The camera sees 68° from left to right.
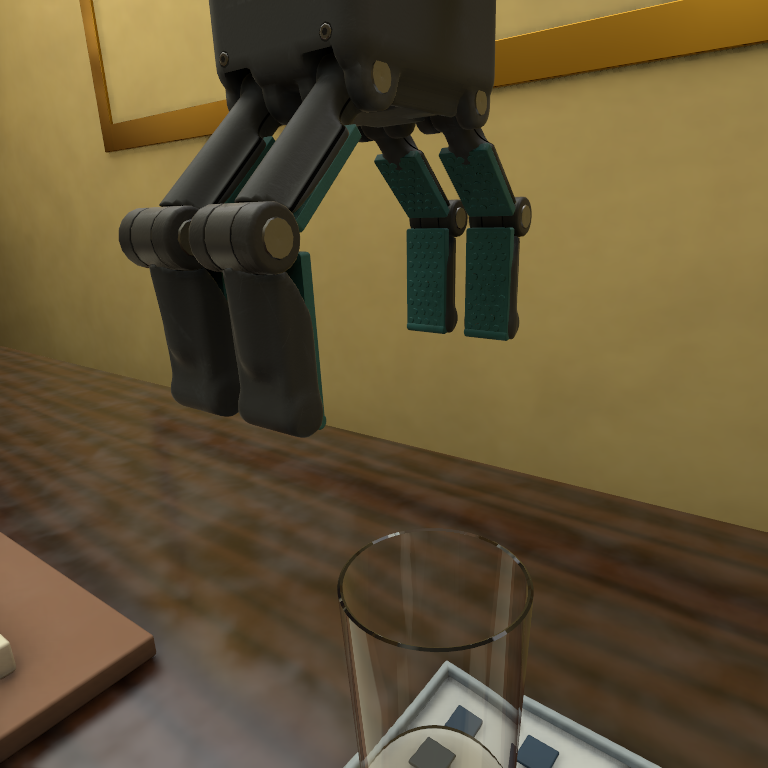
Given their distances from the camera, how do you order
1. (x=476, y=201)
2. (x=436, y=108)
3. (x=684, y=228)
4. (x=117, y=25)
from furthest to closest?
1. (x=117, y=25)
2. (x=684, y=228)
3. (x=476, y=201)
4. (x=436, y=108)

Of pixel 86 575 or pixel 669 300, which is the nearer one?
pixel 86 575

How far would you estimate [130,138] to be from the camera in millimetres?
1800

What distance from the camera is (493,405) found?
4.241ft

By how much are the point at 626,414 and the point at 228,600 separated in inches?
36.83

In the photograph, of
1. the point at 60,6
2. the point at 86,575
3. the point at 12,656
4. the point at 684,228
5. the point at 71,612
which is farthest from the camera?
the point at 60,6

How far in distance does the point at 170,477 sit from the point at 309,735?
0.358 m

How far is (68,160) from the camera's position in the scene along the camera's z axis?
2061 mm

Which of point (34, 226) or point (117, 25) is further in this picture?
point (34, 226)

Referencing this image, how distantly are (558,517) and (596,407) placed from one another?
28.71 inches

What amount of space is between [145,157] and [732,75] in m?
1.597

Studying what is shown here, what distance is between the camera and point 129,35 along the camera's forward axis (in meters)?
1.690

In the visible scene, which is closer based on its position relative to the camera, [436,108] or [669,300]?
[436,108]

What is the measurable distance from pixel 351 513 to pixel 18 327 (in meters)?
2.793

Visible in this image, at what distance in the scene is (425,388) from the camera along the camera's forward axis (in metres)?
1.392

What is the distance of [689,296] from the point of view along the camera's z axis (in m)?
1.003

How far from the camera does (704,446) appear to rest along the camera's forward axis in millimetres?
1053

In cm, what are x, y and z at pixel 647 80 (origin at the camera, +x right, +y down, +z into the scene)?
(44.1, -50.8, 95.6)

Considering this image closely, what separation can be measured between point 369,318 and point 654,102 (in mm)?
752

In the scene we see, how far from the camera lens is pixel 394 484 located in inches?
21.81

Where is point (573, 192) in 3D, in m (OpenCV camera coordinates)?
(0.356, -0.360, 1.071)

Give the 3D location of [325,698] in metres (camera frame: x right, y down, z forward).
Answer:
(-0.032, 0.173, 0.314)

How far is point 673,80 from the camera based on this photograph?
0.934 meters
